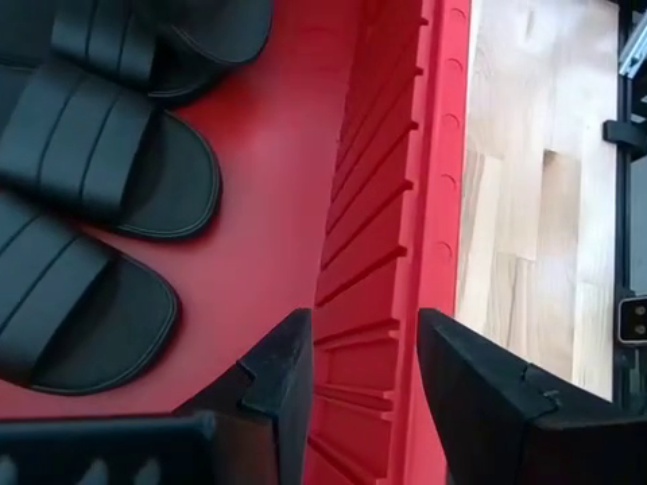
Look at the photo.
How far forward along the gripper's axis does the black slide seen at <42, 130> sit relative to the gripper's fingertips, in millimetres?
roughly 208 millimetres

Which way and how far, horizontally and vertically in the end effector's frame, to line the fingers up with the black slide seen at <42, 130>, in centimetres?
20.5 centimetres to the left and 3.0 centimetres up

